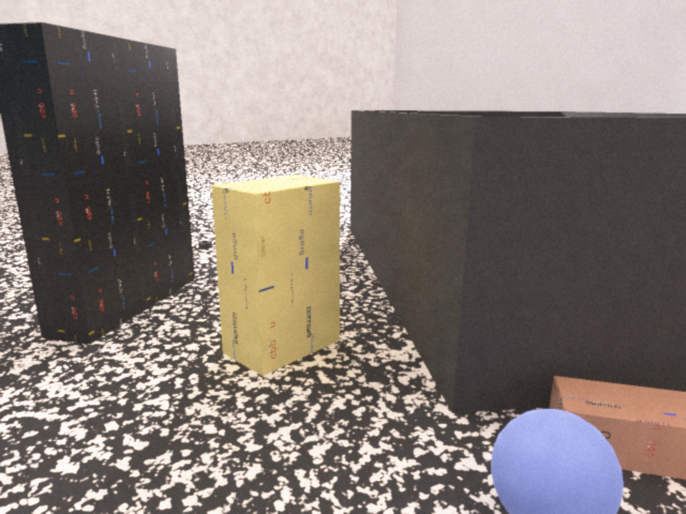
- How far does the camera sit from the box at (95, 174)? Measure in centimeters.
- The camera is 48.0 cm from the box at (95, 174).
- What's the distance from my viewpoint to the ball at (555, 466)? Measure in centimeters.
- Estimated at 24.8 cm.
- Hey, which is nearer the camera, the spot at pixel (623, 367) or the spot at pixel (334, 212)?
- It looks like the spot at pixel (623, 367) is nearer.
